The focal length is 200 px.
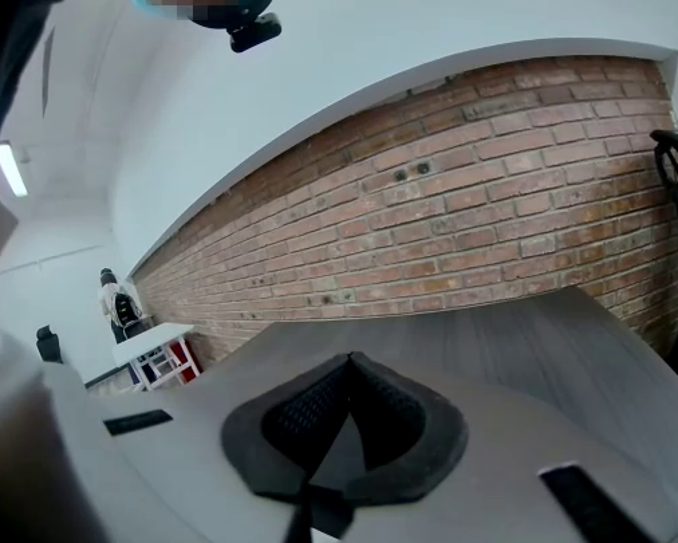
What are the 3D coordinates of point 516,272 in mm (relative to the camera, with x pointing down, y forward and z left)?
(15, 458, -503)

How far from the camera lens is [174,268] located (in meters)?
1.439

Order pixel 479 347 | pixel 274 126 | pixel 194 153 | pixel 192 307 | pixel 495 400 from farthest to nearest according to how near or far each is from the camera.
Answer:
1. pixel 192 307
2. pixel 194 153
3. pixel 274 126
4. pixel 479 347
5. pixel 495 400

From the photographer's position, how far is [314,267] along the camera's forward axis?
2.534 ft

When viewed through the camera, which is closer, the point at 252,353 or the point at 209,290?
the point at 252,353

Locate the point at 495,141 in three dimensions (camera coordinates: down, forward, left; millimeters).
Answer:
(-342, 386, -416)

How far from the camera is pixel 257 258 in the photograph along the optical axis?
2.971 ft

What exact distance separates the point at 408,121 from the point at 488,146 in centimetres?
24.0

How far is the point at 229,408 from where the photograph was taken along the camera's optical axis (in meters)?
0.440

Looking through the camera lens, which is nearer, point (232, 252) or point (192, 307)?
point (232, 252)

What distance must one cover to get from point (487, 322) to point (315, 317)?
623 mm

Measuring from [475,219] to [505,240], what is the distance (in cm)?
10.9

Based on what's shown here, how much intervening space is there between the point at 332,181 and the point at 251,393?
26.65 inches

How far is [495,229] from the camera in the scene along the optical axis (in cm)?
45.8

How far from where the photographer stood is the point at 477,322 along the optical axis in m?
0.466

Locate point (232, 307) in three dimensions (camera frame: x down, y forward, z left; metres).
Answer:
(0.219, 1.132, 0.626)

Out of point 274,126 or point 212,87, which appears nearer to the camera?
point 274,126

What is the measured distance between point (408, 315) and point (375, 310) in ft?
0.378

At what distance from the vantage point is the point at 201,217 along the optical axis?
105.2 centimetres

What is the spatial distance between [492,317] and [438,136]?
52.3 cm

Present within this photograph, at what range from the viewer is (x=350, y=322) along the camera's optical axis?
739 millimetres

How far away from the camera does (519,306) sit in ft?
1.439

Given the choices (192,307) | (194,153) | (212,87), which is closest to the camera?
(212,87)
